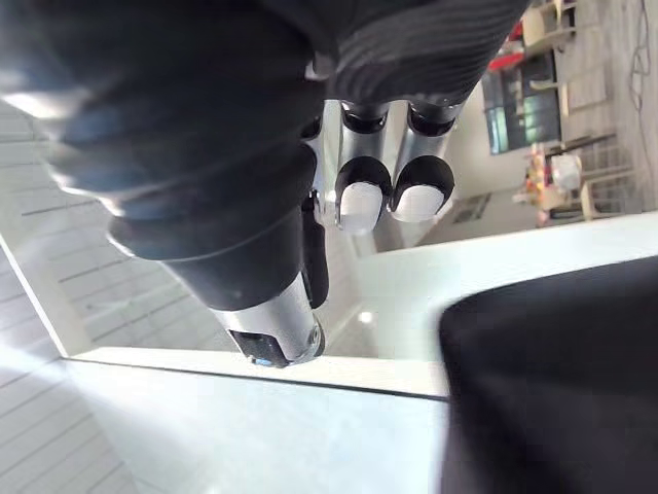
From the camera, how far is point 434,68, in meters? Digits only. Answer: 0.072
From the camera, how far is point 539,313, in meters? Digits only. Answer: 0.111
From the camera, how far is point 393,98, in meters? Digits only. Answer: 0.080
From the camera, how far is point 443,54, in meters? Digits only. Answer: 0.068
